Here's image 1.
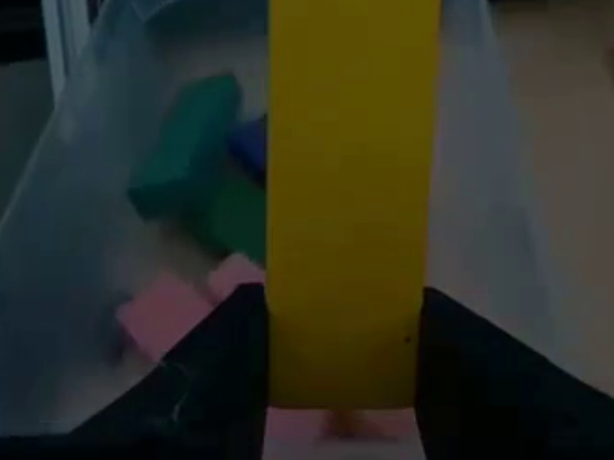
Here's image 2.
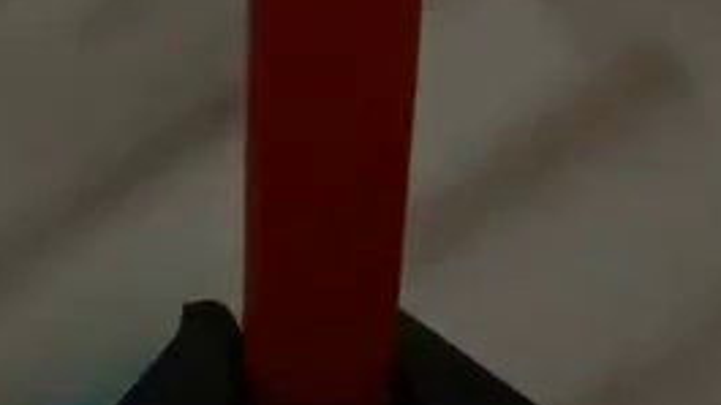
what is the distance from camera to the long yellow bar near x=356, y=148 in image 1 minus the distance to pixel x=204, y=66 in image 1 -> roughly -0.148 meters
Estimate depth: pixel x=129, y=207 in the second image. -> roughly 0.247 meters
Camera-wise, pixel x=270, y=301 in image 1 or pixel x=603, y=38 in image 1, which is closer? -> pixel x=270, y=301 in image 1
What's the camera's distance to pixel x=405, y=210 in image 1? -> roughly 0.092 meters
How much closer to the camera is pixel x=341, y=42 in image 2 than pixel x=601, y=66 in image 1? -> 0.161 meters
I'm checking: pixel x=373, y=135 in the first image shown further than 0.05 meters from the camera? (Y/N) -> Y
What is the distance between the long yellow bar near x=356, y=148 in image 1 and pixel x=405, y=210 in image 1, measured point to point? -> roughly 0.012 meters
